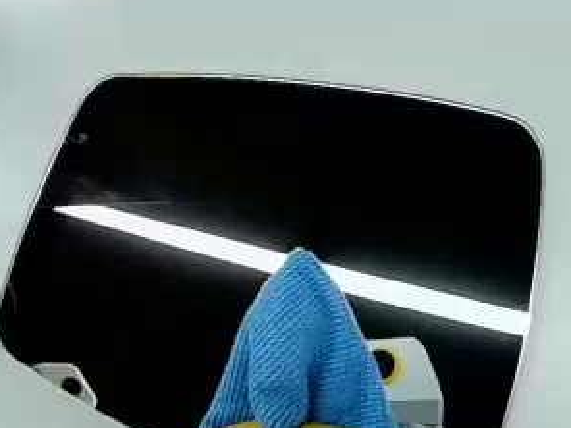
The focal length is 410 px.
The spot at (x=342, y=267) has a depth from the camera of 14.0 cm.
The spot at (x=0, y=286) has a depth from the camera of 17.9 cm.
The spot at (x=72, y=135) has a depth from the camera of 19.8 cm.
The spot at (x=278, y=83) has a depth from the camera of 17.7 cm.
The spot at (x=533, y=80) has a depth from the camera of 15.6 cm.
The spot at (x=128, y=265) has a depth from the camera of 16.0 cm.
